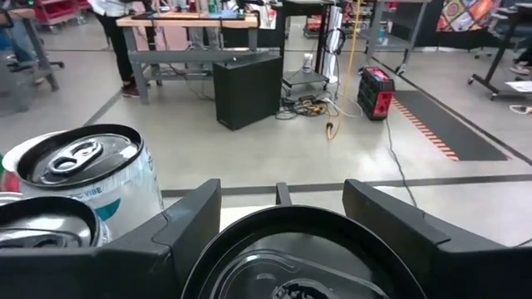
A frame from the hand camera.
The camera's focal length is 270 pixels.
**As pictured, are the gripper fingers to the right or the left of the silver can seen at (52,221)?**
right

**Name the horizontal side of the white can seen at (89,164), as seen in the picture, where the gripper is.**
right

**Which way in the image, up or down, should the robot move the silver can seen at (52,221) to put it at the white can seen at (89,164)?**
up

